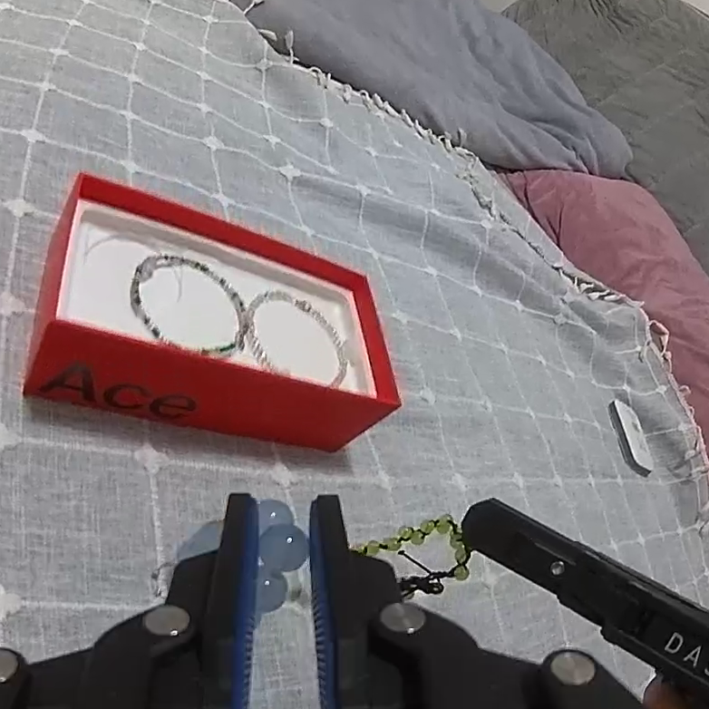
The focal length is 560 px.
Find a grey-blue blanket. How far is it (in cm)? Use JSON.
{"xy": [366, 12], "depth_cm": 89.1}
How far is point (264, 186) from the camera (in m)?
0.432
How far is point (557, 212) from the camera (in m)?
0.829
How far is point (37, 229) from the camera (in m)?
0.283
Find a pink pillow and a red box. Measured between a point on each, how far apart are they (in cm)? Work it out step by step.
Pink pillow: at (608, 225), depth ≈ 80.1 cm
Red box: at (120, 372), depth ≈ 22.7 cm
Offset in the image plane ≈ 66.7 cm
Depth offset = 80.1 − 22.7 = 57.4 cm
Straight-line distance = √(offset in the image plane² + depth offset²) = √(66.7² + 57.4²) = 88.0 cm
